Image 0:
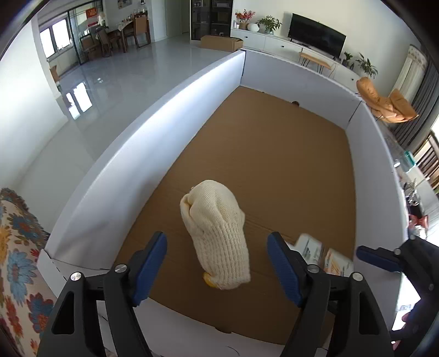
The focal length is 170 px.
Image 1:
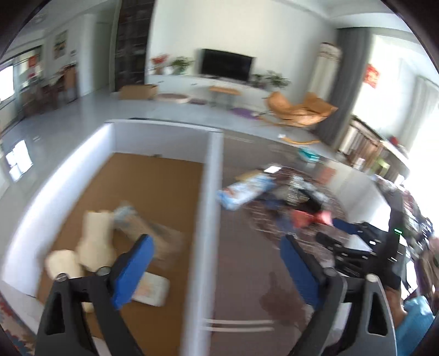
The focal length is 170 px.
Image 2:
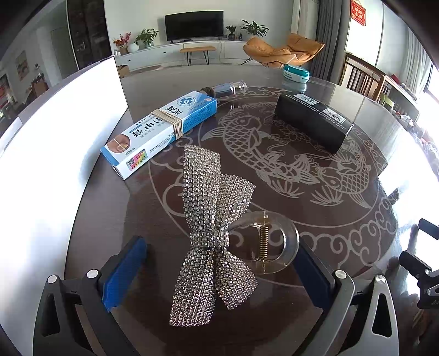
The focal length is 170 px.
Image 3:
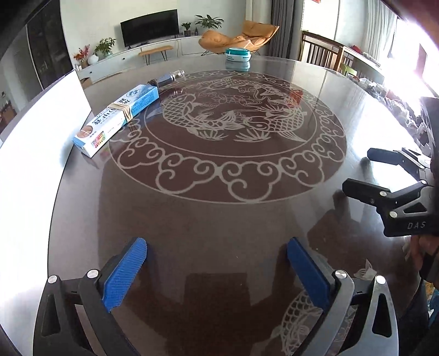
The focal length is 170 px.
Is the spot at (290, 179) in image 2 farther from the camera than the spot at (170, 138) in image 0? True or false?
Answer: False.
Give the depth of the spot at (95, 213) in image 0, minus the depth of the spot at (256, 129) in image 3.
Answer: -59 millimetres.
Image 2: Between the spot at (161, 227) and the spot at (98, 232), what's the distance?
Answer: 54 millimetres.
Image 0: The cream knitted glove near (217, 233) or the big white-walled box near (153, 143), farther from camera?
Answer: The big white-walled box.
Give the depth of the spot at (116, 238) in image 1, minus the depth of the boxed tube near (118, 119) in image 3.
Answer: 85 millimetres.
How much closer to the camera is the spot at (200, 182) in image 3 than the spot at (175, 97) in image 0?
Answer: 31 millimetres.
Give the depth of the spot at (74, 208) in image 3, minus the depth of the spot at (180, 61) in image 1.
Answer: -2133 millimetres.
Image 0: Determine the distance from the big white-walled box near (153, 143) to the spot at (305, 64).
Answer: 2790 millimetres.
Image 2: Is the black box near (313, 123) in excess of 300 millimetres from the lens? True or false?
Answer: False.
